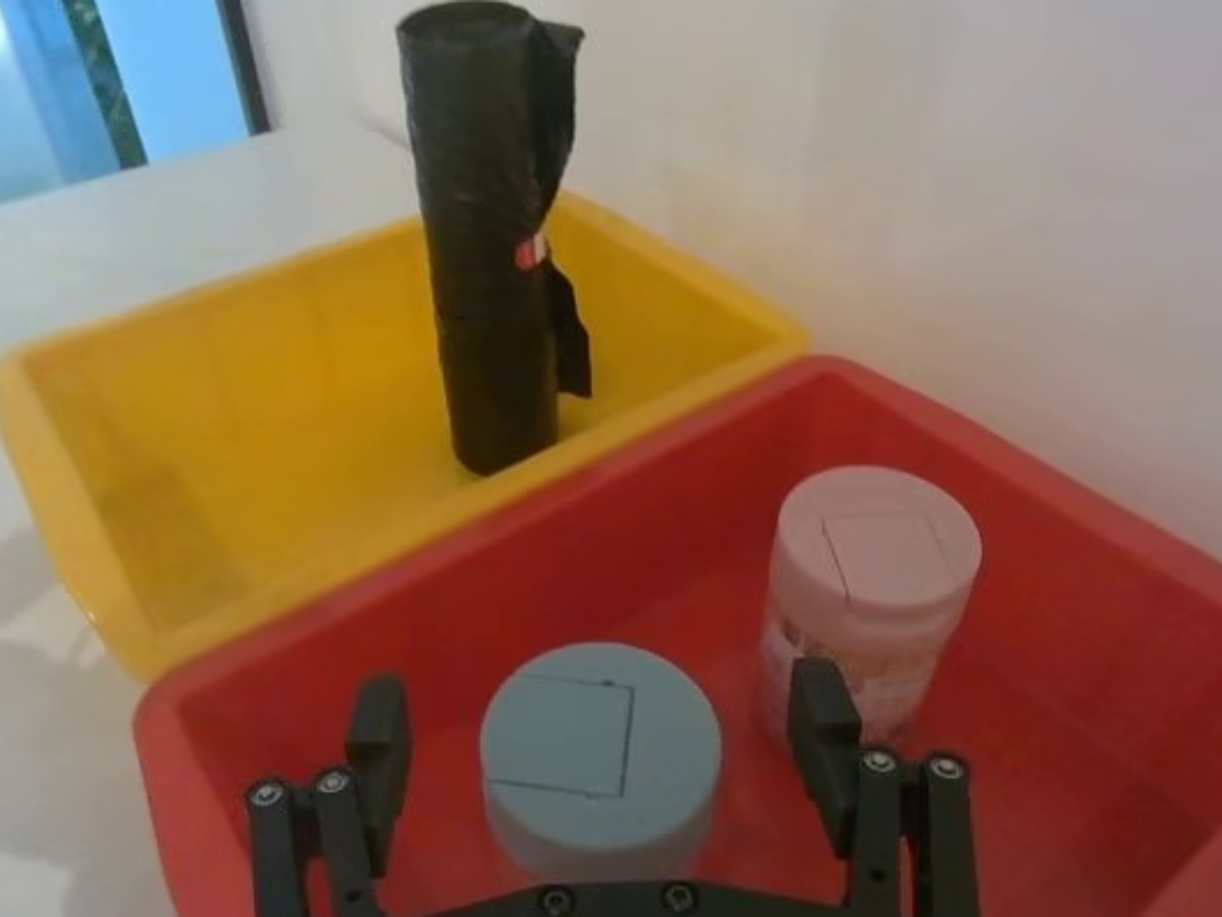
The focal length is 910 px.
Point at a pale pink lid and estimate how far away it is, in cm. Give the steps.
Position in the image: (876, 583)
Edges: (776, 545), (981, 557)
Apparent span = √((981 - 776)² + (557 - 545)²) = 205 px
Real span ≈ 4.8 cm
Distance = focal length · real span / apparent span = 910 · 4.8 / 205 = 21.3 cm
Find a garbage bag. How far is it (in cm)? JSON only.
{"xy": [490, 234], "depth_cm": 28.6}
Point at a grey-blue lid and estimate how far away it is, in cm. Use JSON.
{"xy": [599, 756], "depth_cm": 17.9}
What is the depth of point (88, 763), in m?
0.275
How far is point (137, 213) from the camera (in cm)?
54.2
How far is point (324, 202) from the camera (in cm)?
55.2
